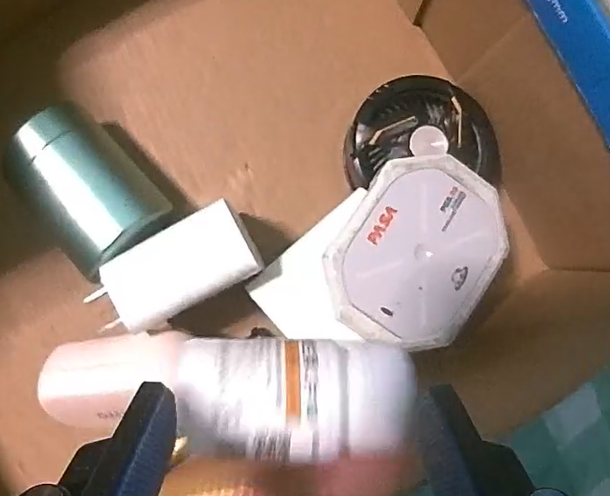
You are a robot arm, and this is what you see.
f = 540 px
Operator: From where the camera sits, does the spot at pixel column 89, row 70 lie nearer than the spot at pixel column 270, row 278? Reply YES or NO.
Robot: NO
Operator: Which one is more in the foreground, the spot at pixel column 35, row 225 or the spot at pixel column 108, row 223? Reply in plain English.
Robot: The spot at pixel column 108, row 223, it seems.
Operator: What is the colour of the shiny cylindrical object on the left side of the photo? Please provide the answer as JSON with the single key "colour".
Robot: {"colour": "green"}
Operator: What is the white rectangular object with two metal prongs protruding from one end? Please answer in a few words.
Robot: A plug-in power adapter.
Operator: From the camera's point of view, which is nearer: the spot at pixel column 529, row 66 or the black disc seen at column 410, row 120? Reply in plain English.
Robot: The spot at pixel column 529, row 66 is closest.
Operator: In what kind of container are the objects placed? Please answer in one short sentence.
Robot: The objects are inside an open cardboard box.
